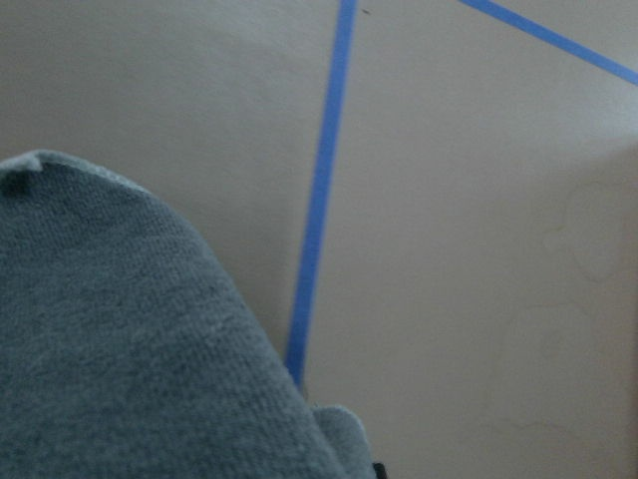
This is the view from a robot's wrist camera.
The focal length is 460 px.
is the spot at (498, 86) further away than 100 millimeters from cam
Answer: Yes
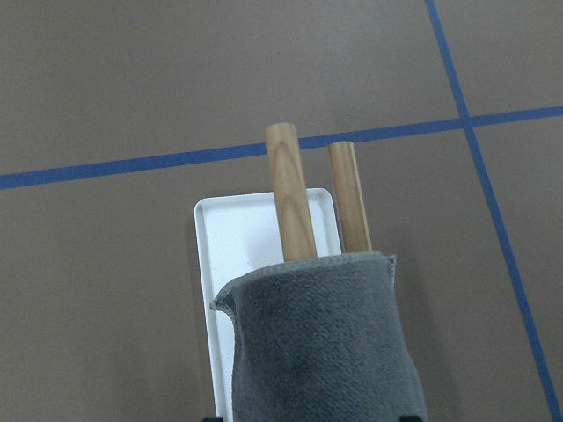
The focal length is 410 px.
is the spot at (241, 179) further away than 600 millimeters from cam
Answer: No
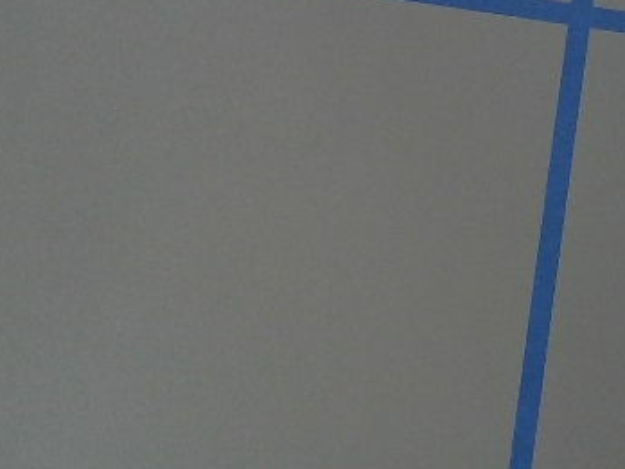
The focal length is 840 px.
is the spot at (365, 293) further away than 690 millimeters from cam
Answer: No
